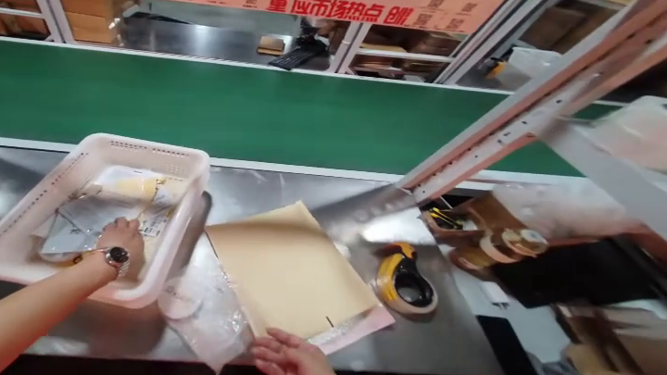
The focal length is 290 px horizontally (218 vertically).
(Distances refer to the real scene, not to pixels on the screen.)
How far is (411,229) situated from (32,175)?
114.6 cm

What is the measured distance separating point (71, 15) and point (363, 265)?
185.4 cm

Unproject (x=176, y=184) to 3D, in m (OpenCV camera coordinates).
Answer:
(-0.402, 0.002, 0.707)

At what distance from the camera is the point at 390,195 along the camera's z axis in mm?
1097

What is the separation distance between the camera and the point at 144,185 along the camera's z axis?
657 millimetres

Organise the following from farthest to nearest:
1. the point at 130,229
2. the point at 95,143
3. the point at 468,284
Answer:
the point at 468,284
the point at 95,143
the point at 130,229

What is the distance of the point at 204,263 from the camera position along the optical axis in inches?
27.32

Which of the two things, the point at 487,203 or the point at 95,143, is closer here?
the point at 95,143

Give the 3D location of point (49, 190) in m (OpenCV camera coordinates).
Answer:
(-0.594, 0.030, 0.500)

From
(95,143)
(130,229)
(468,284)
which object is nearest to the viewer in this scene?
(130,229)

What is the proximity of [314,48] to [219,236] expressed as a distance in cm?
164.1

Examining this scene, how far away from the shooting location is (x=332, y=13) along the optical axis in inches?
15.90

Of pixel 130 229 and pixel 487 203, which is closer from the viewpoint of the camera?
pixel 130 229

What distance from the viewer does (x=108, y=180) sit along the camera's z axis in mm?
630

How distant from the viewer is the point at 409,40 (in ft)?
5.664

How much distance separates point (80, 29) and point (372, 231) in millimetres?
1807

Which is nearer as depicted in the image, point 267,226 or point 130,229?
point 130,229

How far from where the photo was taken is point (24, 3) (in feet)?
3.076

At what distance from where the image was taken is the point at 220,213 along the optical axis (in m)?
0.778

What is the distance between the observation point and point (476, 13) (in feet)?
1.521

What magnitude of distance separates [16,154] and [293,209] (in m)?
1.088

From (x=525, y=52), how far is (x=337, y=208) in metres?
2.423

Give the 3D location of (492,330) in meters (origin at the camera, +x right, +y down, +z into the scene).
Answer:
(0.345, 0.429, 0.985)
